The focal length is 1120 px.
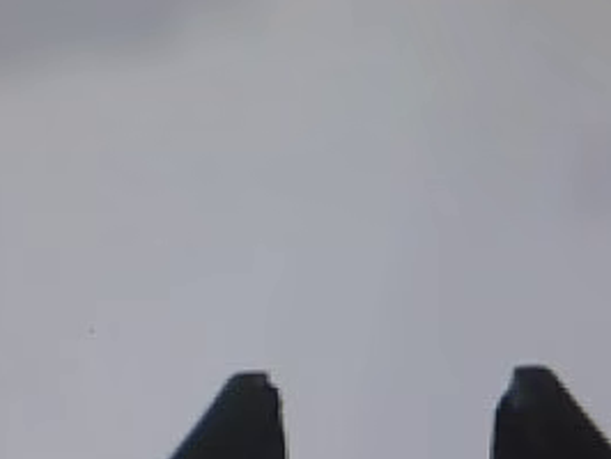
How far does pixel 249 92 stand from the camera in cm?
30.9

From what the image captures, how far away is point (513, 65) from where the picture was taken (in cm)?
32.6

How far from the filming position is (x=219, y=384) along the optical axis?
0.312 metres

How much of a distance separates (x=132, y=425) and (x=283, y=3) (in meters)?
0.121

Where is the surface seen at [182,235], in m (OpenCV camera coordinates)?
(-0.033, 0.001, 0.307)

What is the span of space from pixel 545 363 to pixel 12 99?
0.168 meters

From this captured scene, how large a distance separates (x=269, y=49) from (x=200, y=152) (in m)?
0.034

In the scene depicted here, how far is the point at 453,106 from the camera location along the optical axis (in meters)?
0.323

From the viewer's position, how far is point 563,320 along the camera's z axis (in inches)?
13.12

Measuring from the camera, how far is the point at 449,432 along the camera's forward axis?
327 millimetres

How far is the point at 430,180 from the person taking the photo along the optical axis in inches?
12.68

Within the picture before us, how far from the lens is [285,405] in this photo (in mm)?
316

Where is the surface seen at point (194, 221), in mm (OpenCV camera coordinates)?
(-30, -2, 308)

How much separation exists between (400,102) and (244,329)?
0.077 metres

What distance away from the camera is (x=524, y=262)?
1.081 feet

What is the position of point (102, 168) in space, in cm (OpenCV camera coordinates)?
(-5.3, -1.6, 30.2)

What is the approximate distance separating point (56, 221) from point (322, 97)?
79mm

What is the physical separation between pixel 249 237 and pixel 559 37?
4.33 inches
